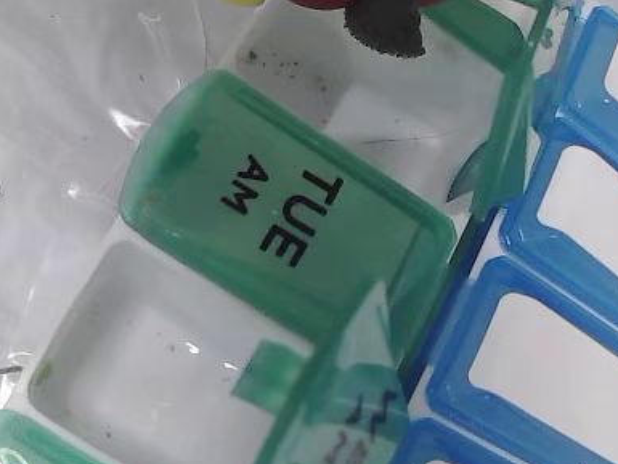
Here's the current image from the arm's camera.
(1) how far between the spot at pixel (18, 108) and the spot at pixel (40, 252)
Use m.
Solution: Roughly 0.049 metres in a straight line.
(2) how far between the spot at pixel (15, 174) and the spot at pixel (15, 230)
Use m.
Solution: Roughly 0.018 metres in a straight line.
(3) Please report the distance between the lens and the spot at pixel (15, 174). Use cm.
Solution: Roughly 13.2 centimetres.
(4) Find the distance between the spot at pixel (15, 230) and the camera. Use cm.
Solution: About 13.3 centimetres.
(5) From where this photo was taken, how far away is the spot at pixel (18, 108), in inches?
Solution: Close to 5.1 inches.
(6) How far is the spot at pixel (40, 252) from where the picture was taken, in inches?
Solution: The spot at pixel (40, 252) sits about 5.2 inches away.
